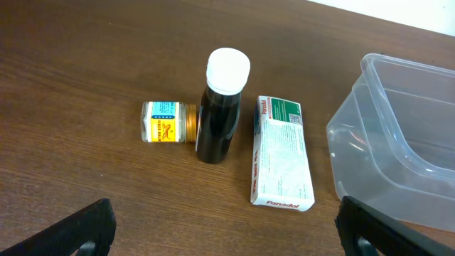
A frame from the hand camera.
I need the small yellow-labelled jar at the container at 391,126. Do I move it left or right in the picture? Right.
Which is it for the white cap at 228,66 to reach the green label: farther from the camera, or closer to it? Farther.
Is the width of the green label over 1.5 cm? Yep.
